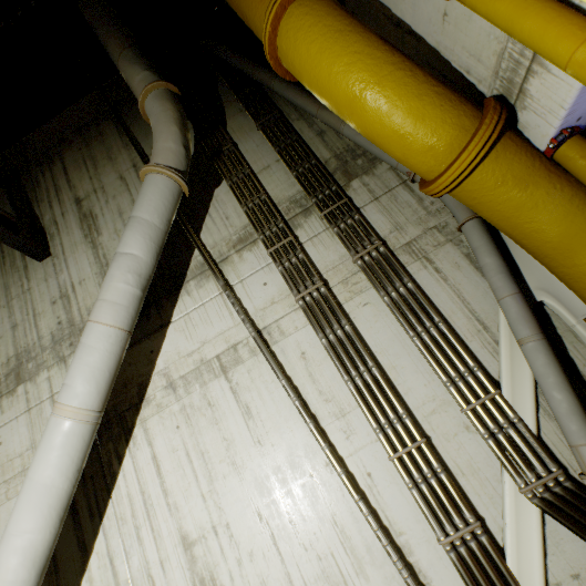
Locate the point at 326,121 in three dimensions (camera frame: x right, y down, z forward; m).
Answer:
(0.47, -2.47, 5.34)

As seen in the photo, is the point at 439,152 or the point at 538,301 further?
the point at 538,301

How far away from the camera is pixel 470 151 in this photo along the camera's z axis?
10.8 ft

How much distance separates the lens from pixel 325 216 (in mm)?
5020

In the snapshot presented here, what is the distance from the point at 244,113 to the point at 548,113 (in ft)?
15.2

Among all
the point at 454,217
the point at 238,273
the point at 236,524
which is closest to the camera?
the point at 236,524

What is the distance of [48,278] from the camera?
19.6 ft

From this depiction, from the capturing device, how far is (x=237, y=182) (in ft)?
18.4

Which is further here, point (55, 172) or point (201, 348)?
point (55, 172)

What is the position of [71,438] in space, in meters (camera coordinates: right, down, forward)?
(-2.28, 1.50, 3.45)

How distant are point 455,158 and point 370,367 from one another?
7.49 ft

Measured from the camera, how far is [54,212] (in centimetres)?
658

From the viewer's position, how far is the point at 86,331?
379 centimetres

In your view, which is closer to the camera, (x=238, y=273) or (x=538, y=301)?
(x=538, y=301)

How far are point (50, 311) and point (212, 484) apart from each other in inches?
157

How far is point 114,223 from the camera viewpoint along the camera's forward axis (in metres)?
6.11

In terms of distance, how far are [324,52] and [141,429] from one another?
4847 millimetres

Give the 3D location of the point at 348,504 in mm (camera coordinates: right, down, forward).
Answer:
(593, 2295, 3740)

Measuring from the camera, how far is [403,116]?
3.40 m

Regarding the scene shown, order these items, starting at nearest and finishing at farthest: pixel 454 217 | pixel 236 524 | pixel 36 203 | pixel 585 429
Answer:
pixel 585 429
pixel 236 524
pixel 454 217
pixel 36 203

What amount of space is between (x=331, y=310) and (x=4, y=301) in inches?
227

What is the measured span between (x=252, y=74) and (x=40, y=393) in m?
6.06

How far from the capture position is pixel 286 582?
3.58 m
